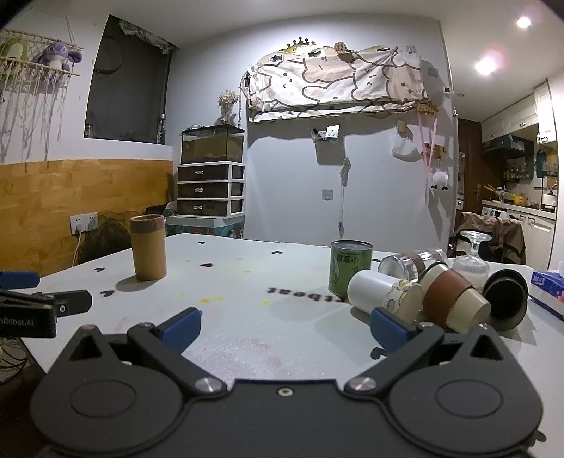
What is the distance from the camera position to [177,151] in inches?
60.08

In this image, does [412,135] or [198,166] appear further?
[198,166]

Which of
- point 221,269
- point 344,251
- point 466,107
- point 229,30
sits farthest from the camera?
point 466,107

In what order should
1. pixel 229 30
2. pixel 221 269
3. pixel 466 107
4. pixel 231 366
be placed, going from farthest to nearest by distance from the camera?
pixel 466 107, pixel 229 30, pixel 221 269, pixel 231 366

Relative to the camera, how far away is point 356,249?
412 millimetres

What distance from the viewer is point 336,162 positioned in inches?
49.79

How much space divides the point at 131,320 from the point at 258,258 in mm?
361

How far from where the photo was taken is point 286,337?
1.006 ft

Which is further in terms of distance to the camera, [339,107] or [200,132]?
[200,132]

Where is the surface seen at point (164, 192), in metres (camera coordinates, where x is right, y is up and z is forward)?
(-0.796, 0.335, 1.535)

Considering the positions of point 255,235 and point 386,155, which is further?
point 255,235

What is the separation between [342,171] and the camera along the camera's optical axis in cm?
126.8

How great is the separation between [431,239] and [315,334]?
1.119m

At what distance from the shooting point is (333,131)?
3.951 feet

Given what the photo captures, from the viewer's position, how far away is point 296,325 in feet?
1.100

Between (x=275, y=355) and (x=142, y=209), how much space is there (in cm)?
142.4

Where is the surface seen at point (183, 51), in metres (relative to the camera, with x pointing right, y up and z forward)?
(-0.745, 1.377, 1.379)

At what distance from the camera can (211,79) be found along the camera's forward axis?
1360 millimetres

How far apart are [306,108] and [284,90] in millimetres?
170

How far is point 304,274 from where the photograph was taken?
0.524 metres

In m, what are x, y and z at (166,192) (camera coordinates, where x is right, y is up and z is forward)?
(-0.786, 0.342, 1.550)

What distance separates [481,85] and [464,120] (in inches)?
46.43

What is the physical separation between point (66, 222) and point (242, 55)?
1339 mm
